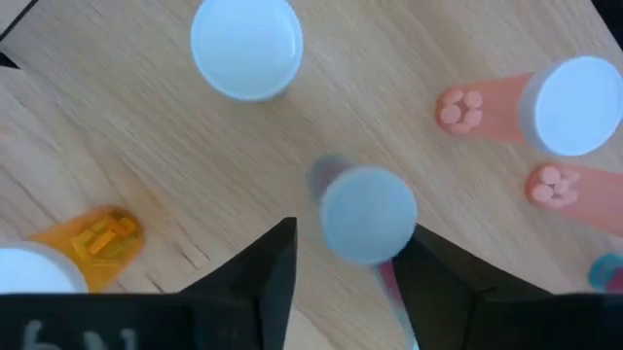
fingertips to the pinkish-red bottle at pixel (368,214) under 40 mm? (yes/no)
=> yes
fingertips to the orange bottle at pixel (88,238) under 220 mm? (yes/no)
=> yes
